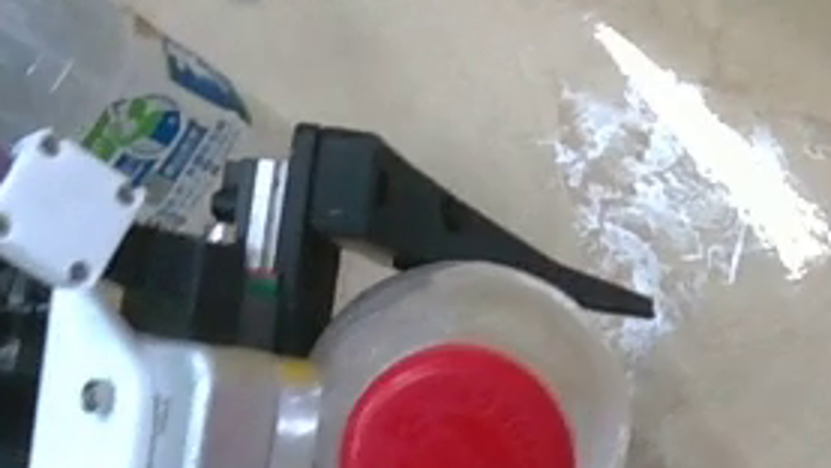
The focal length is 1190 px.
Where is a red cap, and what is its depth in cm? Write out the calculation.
Position in the image: (460, 445)
Edges: (340, 463), (574, 463)
Span in pixels = 574 − 340 = 234 px
Physical span ≈ 3.0 cm
Depth = focal length × physical span ÷ span in pixels = 1190 × 3.0 ÷ 234 = 15.3 cm
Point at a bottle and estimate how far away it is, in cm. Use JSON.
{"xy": [25, 46], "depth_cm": 33.0}
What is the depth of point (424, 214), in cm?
25.8
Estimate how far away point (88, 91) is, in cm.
34.6
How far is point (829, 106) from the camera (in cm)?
42.0
